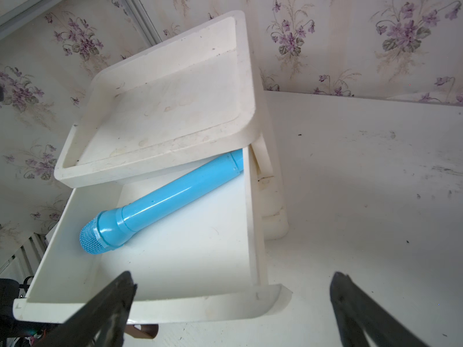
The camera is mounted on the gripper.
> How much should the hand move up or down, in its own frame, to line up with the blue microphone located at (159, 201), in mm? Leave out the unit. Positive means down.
52
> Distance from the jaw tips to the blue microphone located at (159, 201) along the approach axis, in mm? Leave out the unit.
140
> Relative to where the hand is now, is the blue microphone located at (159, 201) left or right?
left
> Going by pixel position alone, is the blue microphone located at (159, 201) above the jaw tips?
yes
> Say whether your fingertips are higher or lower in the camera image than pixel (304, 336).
higher
